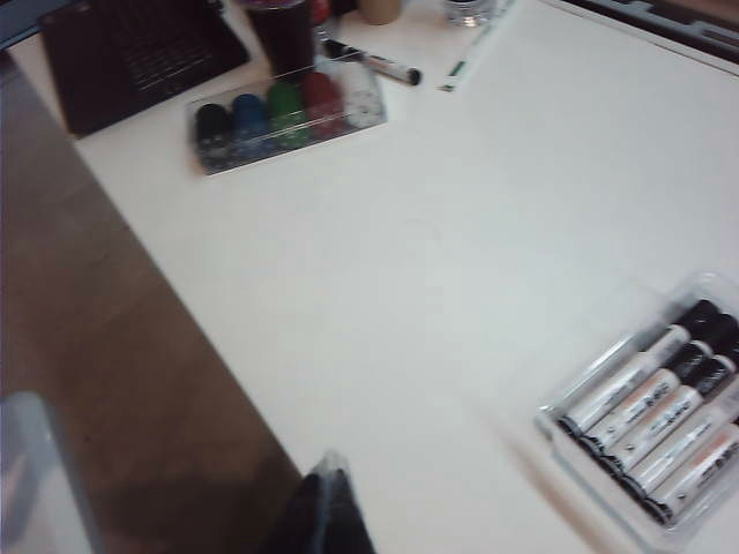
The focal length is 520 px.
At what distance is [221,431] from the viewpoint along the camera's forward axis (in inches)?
45.58

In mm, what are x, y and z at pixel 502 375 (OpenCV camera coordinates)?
(90, 72, 375)

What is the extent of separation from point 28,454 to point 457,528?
0.35m

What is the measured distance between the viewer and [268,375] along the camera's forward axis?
0.41m

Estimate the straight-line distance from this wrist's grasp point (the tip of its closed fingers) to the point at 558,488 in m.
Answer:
0.28

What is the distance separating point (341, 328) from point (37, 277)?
147.4 centimetres

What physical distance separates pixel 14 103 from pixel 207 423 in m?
1.81

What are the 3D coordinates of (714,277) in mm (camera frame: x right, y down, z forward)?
(251, 2, 391)

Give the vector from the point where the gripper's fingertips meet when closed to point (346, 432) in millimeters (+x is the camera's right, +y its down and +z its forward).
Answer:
(-12, 73, 274)

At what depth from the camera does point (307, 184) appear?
0.53 m

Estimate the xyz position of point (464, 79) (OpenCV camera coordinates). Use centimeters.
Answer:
(9.8, -21.6, 58.0)

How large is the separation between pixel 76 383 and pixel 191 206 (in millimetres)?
997

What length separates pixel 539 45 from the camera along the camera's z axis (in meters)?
0.59

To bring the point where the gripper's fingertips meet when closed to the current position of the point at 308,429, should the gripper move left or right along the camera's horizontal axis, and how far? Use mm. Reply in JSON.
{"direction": "left", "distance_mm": 39}

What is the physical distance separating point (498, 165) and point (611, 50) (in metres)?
0.21

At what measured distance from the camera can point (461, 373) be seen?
0.38 m

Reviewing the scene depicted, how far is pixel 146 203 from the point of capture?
551mm

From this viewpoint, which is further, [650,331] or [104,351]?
[104,351]

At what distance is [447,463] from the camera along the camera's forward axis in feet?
1.13

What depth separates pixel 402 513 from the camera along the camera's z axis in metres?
0.33

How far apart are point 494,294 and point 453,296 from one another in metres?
0.03

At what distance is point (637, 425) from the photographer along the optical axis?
32.5cm

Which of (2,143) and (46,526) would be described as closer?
(46,526)

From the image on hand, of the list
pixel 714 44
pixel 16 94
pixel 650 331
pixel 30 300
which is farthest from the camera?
pixel 16 94

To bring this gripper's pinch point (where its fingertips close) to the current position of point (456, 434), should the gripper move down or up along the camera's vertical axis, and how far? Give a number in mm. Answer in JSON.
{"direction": "down", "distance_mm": 71}

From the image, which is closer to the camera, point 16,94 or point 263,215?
point 263,215

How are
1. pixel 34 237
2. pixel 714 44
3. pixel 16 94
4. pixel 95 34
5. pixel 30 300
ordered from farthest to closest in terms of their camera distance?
1. pixel 16 94
2. pixel 34 237
3. pixel 30 300
4. pixel 95 34
5. pixel 714 44
